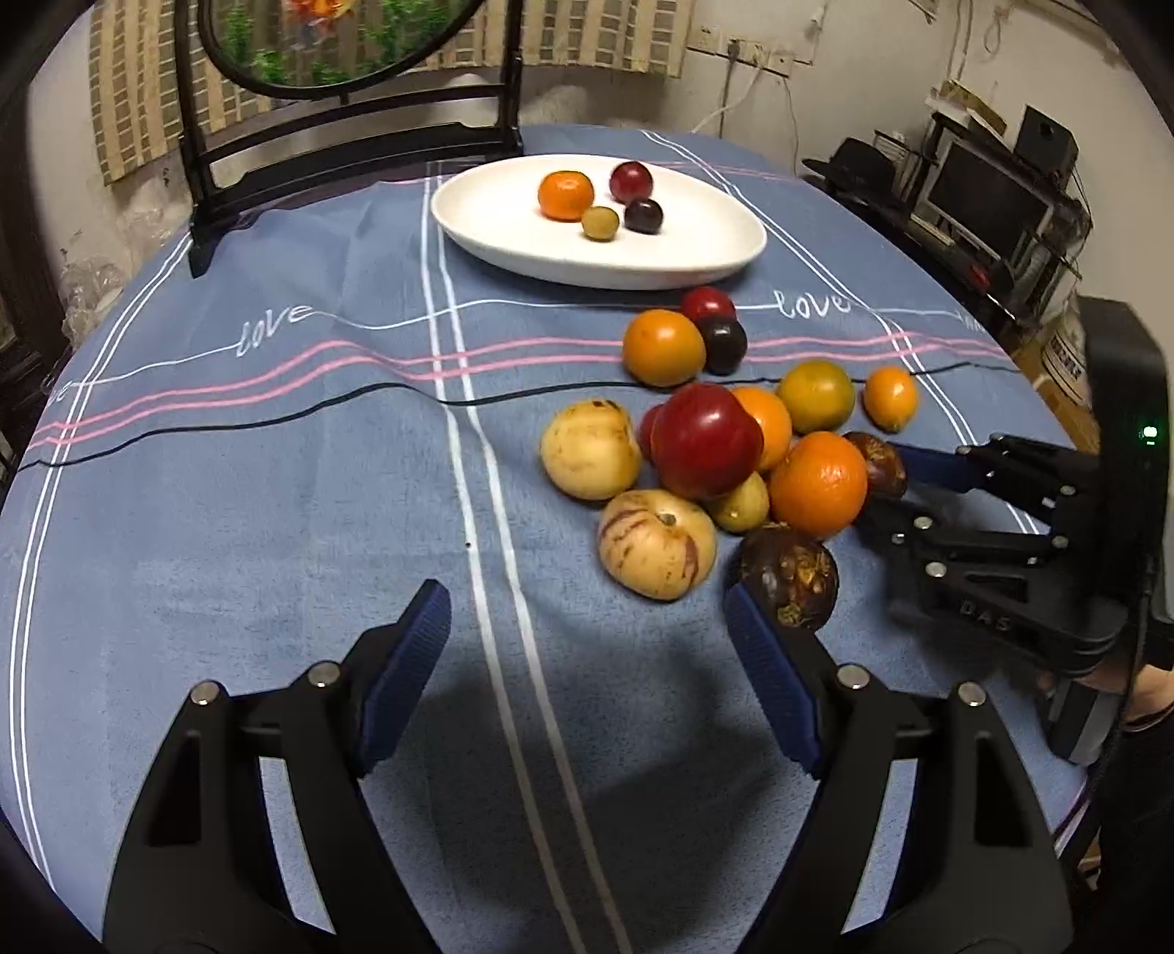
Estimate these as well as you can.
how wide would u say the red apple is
38 mm

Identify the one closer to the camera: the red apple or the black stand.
The red apple

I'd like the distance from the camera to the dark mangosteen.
168 mm

